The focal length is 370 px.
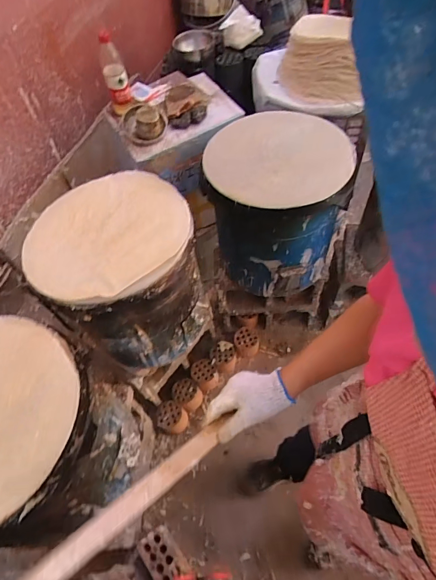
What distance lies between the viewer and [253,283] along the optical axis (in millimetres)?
1132

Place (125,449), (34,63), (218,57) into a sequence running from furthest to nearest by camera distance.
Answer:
(218,57) > (34,63) > (125,449)

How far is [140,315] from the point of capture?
2.800 feet

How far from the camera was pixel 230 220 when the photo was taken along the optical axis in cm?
95.5

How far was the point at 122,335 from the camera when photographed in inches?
36.11

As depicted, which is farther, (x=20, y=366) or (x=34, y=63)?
(x=34, y=63)

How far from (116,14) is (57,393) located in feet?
4.749

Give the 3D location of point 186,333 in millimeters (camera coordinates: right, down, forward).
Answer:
(-87, 119, 1007)

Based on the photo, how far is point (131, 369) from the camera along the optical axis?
1084mm

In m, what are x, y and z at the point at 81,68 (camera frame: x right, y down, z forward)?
(-0.471, -0.765, 1.279)

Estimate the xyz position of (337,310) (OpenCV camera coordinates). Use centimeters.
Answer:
(43.1, 7.4, 133.4)

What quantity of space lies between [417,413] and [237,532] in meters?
1.103

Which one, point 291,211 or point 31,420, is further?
point 291,211

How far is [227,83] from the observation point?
1.268 metres

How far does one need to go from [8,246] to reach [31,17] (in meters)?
0.645

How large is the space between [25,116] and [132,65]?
2.848 feet

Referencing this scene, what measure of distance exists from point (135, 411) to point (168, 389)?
185 mm

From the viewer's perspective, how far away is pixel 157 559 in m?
1.109

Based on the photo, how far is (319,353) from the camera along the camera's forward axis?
516 mm

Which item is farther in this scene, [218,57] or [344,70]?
[218,57]

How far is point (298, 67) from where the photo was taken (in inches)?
41.39

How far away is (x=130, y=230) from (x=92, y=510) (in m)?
0.600

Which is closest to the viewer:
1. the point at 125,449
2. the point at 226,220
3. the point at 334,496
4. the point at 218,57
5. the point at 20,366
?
the point at 334,496
